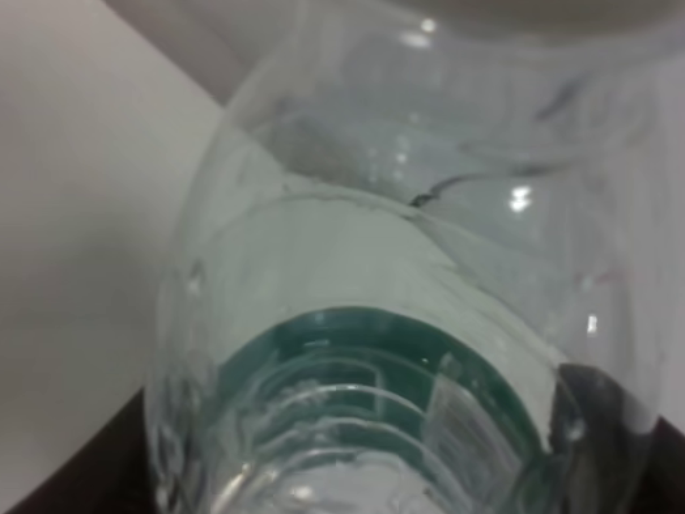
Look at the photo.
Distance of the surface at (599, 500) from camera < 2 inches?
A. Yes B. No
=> B. No
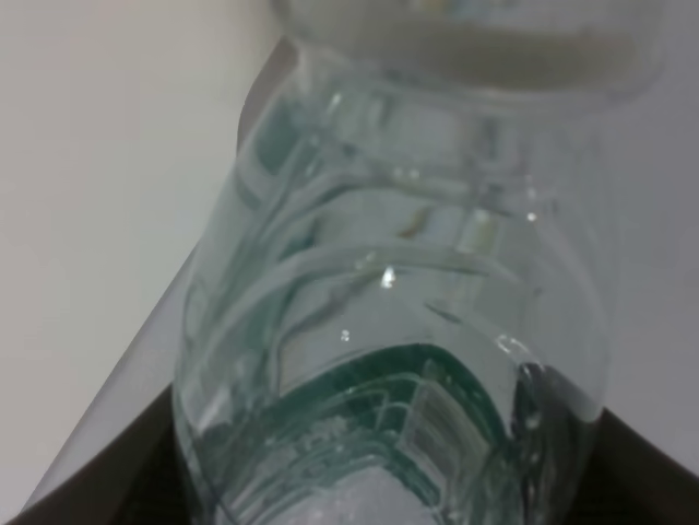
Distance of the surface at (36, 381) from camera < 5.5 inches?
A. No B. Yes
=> A. No
